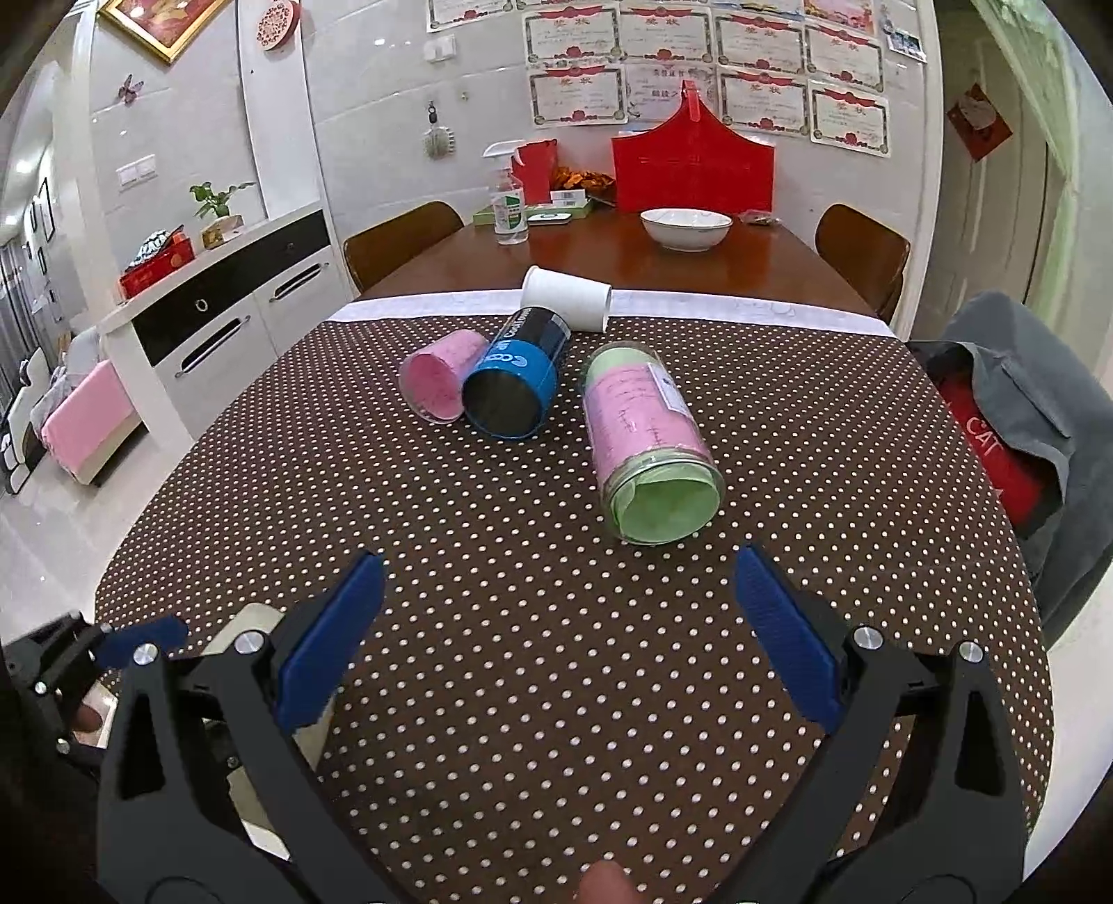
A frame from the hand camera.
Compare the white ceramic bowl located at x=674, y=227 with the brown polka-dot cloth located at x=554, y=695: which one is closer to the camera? The brown polka-dot cloth.
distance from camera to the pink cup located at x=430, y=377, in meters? Around 0.347 meters.
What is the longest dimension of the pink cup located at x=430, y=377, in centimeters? Around 8.1 centimeters.
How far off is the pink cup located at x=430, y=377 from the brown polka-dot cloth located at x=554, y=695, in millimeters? Around 261 millimeters.
